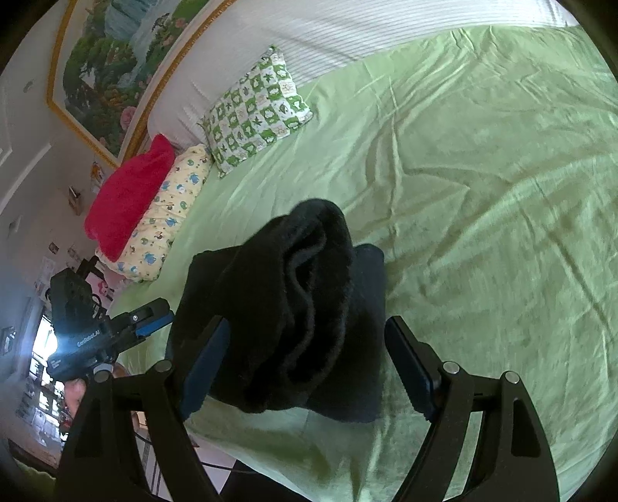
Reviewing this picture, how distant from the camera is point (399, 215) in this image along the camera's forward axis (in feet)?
0.635

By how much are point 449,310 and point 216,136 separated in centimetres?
67.5

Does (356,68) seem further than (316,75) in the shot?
No

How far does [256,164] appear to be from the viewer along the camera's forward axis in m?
0.522

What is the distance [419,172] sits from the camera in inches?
8.05

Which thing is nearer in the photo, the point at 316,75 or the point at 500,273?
the point at 500,273

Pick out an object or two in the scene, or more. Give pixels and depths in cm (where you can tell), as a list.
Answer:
- framed painting [111, 69]
- red pillow [127, 200]: 56.1 cm
- pants [293, 320]
- white headboard [347, 26]

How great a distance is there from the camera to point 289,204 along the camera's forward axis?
0.338 meters

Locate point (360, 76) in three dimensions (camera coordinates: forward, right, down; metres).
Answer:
(0.396, 0.114, -0.382)

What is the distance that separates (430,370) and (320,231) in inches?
3.43

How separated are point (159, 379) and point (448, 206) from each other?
8.04 inches

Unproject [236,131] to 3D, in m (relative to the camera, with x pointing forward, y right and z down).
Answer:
(0.540, -0.185, -0.317)

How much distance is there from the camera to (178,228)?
653mm

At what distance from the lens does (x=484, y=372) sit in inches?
3.39

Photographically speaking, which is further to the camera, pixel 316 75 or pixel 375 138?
pixel 316 75

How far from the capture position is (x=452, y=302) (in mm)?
121

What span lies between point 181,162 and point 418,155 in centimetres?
73.3

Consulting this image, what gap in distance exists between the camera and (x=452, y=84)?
0.233m
